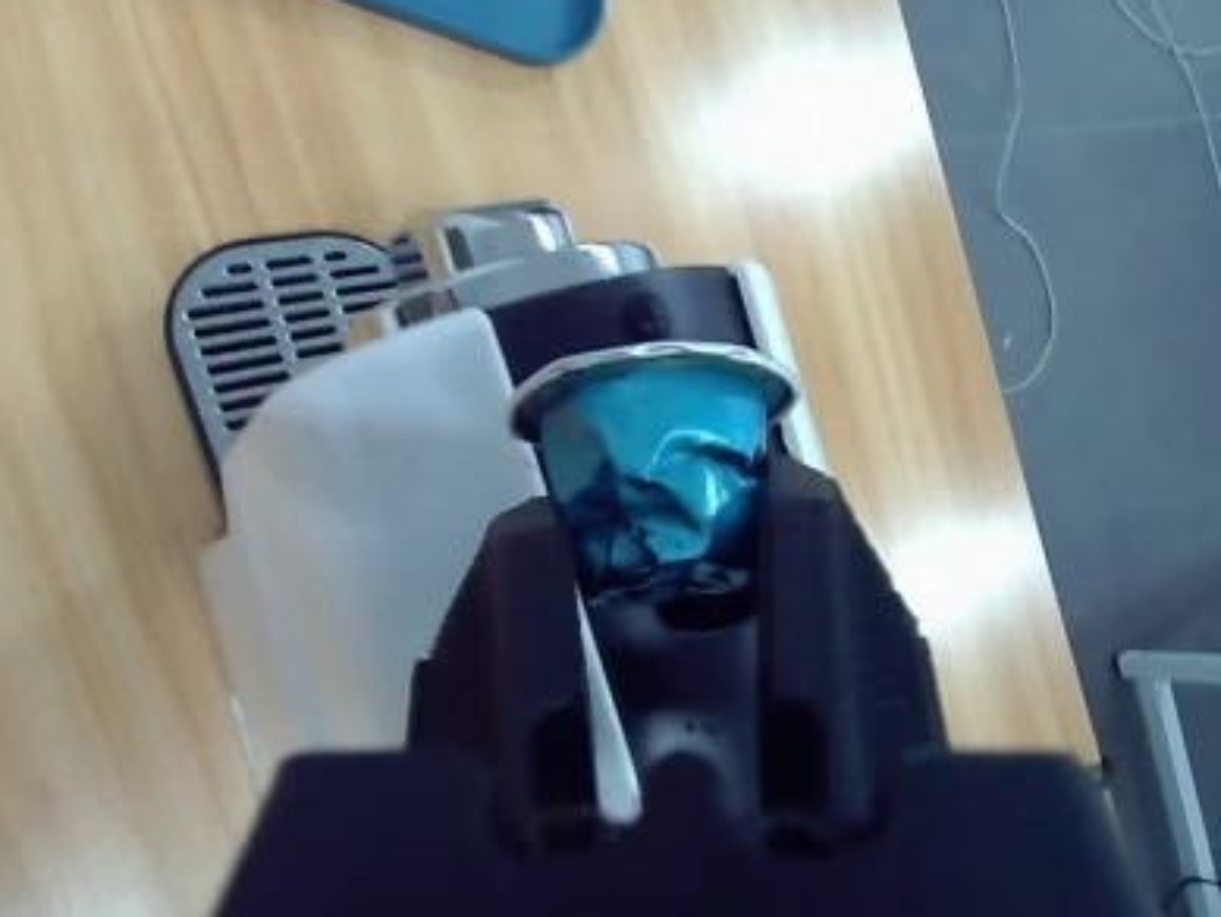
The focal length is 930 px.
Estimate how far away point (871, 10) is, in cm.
50.6
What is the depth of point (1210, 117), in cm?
222.9
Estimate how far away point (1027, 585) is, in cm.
53.2
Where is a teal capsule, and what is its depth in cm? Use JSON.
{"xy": [657, 488], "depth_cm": 10.5}
